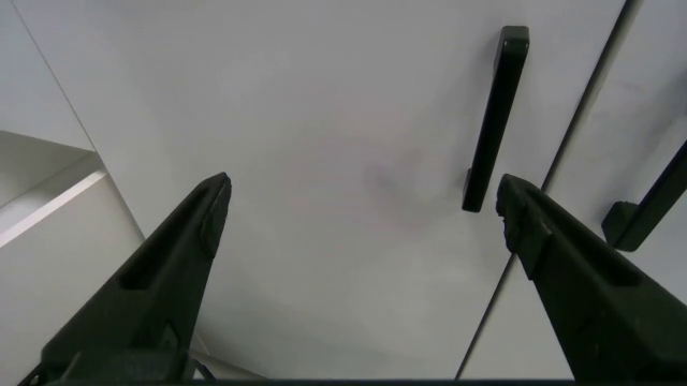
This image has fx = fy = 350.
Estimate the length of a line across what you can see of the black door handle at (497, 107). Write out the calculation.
Actual size ≈ 9.9 cm
Edges: (473, 211), (517, 27)
Apparent size = √((517 − 473)² + (211 − 27)²) = 189 px
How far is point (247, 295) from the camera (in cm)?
40.5
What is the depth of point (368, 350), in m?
0.382
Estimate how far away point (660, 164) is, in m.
0.172
